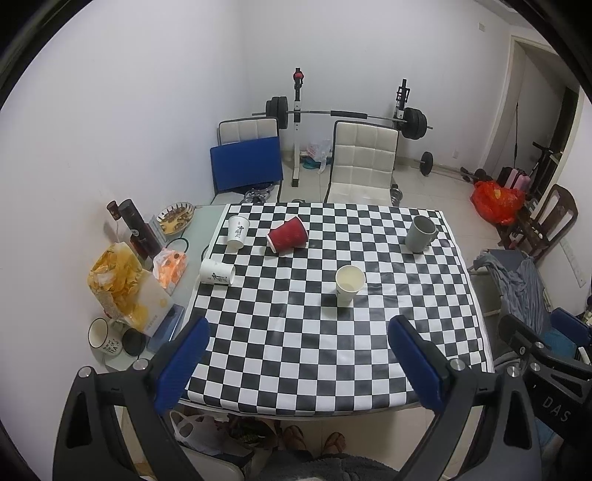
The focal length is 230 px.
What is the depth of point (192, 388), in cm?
44.9
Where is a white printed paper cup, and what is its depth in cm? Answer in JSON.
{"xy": [217, 272], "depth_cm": 60.5}
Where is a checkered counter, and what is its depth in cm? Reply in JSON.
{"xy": [296, 333], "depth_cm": 55.2}
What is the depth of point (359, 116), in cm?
179.0
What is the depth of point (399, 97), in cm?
165.0
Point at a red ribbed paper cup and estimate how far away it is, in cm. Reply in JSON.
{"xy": [287, 234], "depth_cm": 67.6}
